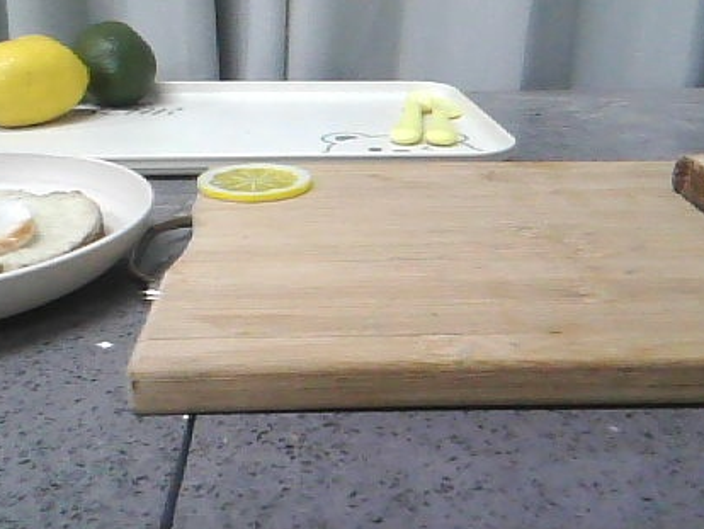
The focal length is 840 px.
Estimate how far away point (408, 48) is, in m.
0.840
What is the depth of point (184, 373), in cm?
25.4
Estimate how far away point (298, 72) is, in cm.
78.5
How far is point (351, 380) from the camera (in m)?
0.257
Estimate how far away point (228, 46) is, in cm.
81.5
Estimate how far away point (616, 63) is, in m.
0.847
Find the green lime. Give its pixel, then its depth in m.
(119, 58), 0.656 m
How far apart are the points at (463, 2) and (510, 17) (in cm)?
4.9
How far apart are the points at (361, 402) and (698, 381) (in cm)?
10.5
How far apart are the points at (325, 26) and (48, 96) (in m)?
0.284
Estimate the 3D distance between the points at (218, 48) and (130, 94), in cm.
18.3
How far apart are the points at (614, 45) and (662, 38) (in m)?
0.050
